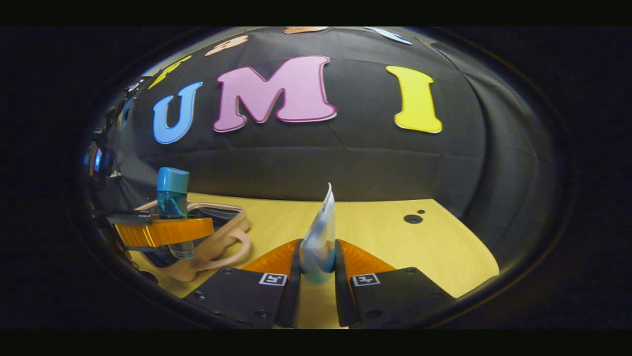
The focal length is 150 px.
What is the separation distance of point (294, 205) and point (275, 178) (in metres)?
0.107

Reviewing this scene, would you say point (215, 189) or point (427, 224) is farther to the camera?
point (215, 189)

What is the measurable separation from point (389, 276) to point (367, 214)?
1.007 ft

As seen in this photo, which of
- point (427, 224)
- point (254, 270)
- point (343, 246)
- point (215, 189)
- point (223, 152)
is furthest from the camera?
point (215, 189)

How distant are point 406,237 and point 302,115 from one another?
1.283ft

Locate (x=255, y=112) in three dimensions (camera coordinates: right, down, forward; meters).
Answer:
(-0.162, -0.231, 0.319)

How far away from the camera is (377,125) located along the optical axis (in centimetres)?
31.9

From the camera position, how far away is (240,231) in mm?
263

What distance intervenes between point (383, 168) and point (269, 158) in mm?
321

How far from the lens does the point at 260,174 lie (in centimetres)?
43.0

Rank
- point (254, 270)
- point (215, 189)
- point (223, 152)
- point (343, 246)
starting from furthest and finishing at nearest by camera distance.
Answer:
point (215, 189)
point (223, 152)
point (343, 246)
point (254, 270)

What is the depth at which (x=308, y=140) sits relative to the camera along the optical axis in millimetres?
362

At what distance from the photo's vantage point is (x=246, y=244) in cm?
22.7

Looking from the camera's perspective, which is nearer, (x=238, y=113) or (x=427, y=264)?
(x=427, y=264)

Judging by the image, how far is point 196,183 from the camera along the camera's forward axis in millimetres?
479

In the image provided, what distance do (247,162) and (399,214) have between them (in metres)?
0.458

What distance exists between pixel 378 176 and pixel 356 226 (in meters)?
0.185

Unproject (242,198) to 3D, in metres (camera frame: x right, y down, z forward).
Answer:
(-0.266, 0.035, 0.489)

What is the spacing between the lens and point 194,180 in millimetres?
468

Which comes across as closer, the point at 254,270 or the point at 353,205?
the point at 254,270

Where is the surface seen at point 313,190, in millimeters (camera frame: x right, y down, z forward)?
(-8, 2, 445)

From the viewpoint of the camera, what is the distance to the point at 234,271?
0.065m

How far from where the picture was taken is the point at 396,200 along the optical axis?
0.430m
